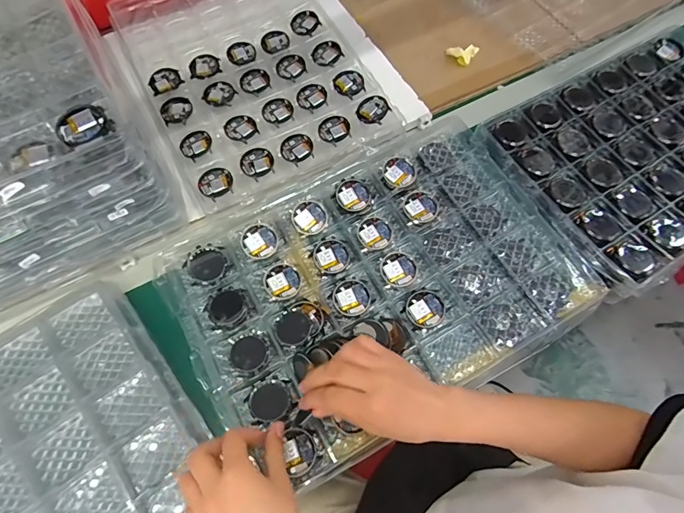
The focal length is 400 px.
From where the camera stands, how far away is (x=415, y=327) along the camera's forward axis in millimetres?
470

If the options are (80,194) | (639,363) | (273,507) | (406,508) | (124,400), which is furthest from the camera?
(639,363)

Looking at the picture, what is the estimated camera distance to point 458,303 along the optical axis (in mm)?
481

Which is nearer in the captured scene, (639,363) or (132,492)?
(132,492)

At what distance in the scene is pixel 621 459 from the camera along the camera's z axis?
1.166 ft

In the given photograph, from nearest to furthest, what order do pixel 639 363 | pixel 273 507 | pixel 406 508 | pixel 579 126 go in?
pixel 273 507 → pixel 406 508 → pixel 579 126 → pixel 639 363

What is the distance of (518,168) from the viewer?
56.2 cm

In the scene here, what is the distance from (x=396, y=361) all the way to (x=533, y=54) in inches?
22.87

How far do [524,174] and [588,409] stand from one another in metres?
0.311

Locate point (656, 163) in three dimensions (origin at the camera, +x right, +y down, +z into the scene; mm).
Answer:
(445, -132, 573)

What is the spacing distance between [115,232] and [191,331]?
0.144 metres

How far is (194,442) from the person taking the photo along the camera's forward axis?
0.416m

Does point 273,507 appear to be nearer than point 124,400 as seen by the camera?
Yes

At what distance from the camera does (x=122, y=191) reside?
1.364ft

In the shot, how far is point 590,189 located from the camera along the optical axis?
556mm

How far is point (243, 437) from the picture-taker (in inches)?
14.61

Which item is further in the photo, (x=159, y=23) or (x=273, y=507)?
(x=159, y=23)

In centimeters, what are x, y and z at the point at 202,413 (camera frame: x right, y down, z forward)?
(-15.3, 17.2, 44.2)

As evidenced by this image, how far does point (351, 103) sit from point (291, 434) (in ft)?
1.437

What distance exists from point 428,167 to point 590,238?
226 millimetres

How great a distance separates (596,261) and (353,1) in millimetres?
608

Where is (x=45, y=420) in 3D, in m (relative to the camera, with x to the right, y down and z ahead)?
(-0.315, 0.174, 0.430)

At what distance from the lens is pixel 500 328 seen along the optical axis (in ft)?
1.530
